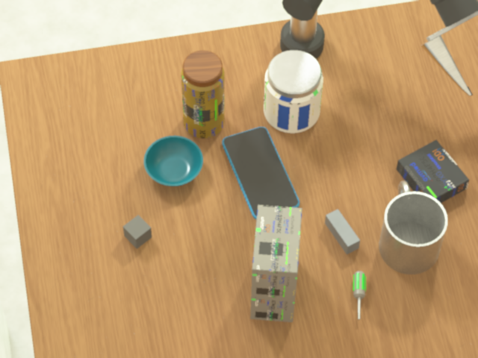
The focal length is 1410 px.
- the phone at 259,170 z distance from camera: 2.10 m
- the jar at 293,91 z distance from camera: 2.06 m
- the block at 137,231 z distance from camera: 2.02 m
- the spot at 396,119 z distance from camera: 2.16 m
- the spot at 390,216 z distance from camera: 2.02 m
- the box at 275,263 z distance from camera: 1.86 m
- measured distance the jar at 293,91 to the spot at 388,224: 0.24 m
